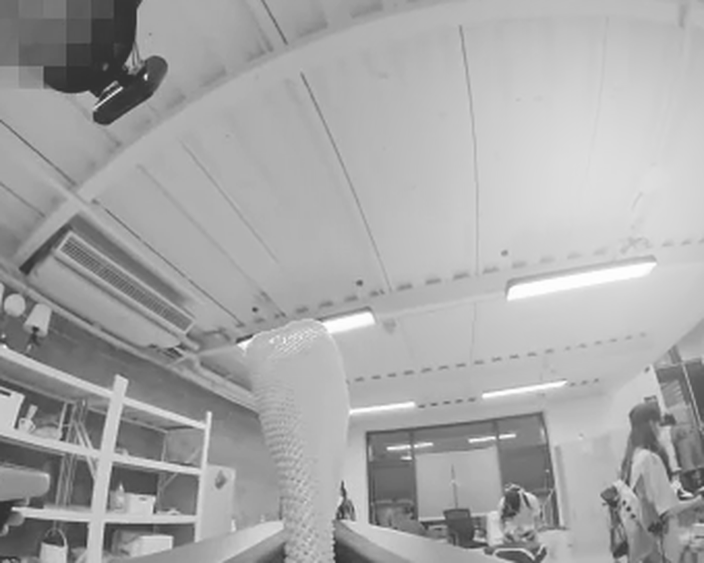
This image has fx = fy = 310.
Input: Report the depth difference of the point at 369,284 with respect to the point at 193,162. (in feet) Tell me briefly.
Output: The point at 369,284 is farther by 3.2ft.
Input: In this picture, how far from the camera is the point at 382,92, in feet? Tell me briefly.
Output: The point at 382,92 sits about 4.9ft away.
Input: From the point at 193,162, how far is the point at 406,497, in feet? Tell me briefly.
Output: 18.2ft or so.
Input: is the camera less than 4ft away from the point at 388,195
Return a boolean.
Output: False
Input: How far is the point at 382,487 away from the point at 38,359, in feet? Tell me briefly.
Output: Around 17.5ft, point to point.
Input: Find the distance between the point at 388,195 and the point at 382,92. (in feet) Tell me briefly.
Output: I'd say 2.0ft.
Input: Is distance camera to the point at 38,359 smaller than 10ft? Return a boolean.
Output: True
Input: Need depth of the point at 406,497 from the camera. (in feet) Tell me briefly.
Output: The camera is 14.9ft from the point at 406,497.
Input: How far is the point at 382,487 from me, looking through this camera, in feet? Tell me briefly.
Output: That's 15.6ft.
